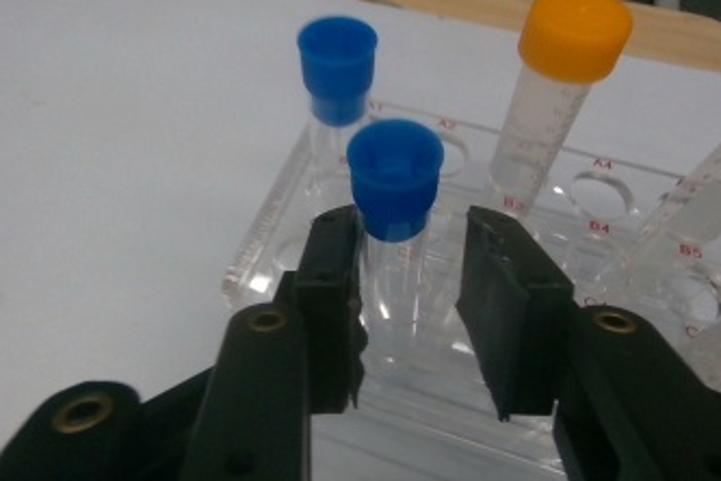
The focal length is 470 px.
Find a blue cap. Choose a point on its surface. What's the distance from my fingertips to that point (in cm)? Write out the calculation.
Where the fingertips would meet: at (402, 247), depth ≈ 11.2 cm
Blue cap: at (395, 148), depth ≈ 7.8 cm
Ahead = object depth − fingertip depth = 7.8 − 11.2 = -3.4 cm
Right of the fingertips ≈ -0.4 cm
Down from the fingertips ≈ -1.8 cm
Total distance = √(ahead² + right² + down²) = √((-3.4)² + (-0.4)² + (-1.8)²) = 3.9 cm
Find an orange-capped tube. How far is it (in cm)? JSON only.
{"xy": [577, 22], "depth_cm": 9.4}
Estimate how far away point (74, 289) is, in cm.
18.8
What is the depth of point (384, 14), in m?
0.30
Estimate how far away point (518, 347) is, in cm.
7.4
